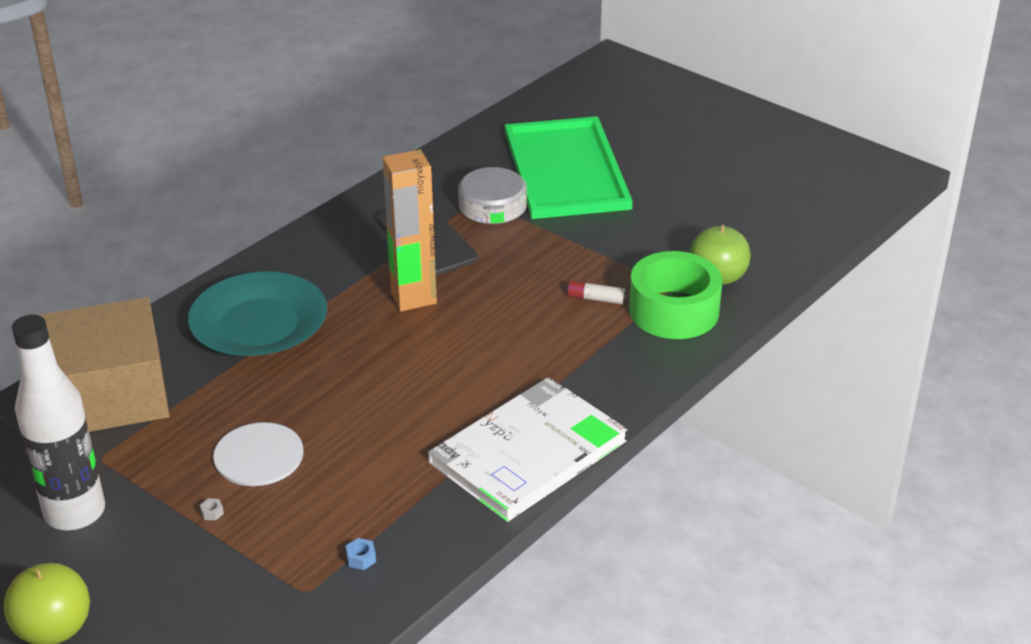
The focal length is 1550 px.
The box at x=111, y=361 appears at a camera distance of 1.59 m.
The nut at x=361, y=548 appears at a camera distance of 1.48 m.
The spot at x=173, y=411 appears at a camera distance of 1.65 m.
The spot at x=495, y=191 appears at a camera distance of 1.92 m.
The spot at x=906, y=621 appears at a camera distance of 2.27 m.
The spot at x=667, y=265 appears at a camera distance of 1.79 m.
